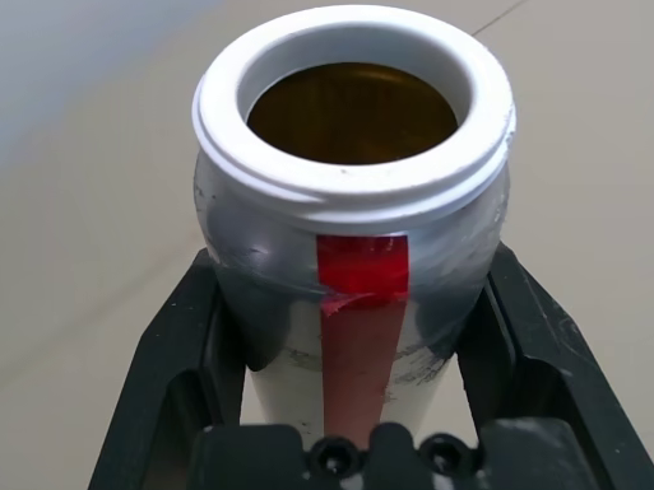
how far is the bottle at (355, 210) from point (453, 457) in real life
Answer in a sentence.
The segment joining point (453, 457) and the bottle at (355, 210) has a length of 33 mm.
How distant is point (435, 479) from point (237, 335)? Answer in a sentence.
As the crow flies, point (237, 335) to point (435, 479) is 52 mm.
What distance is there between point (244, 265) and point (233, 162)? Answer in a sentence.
From point (244, 265) to point (233, 162) it is 17 mm.
